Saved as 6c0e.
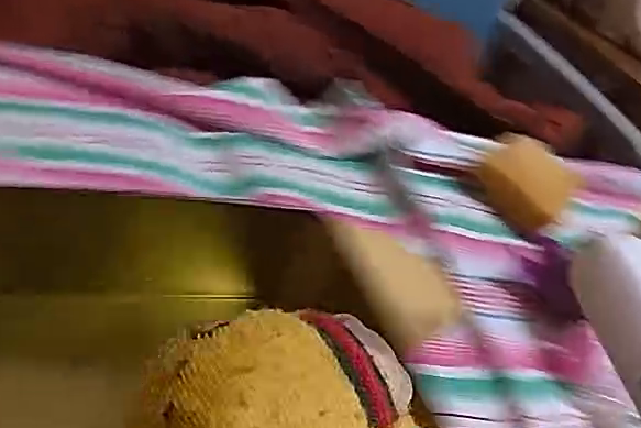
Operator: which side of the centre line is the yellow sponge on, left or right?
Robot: right
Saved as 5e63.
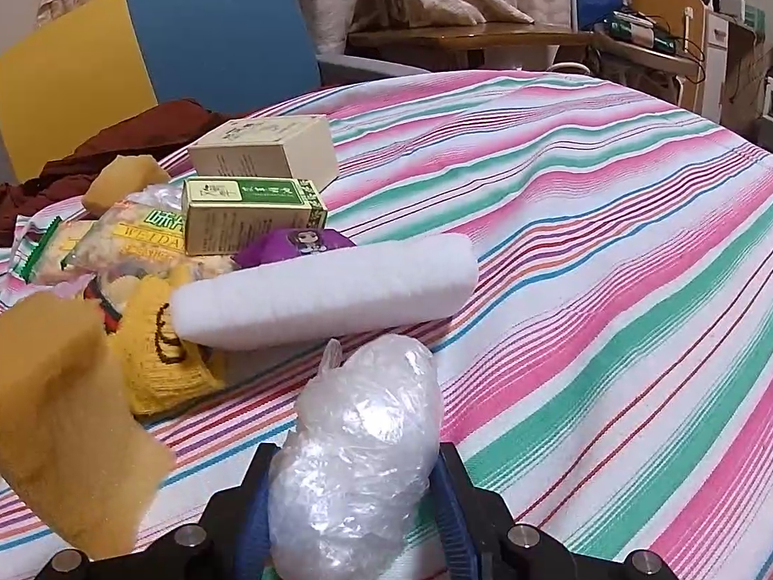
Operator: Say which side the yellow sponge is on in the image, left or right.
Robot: left
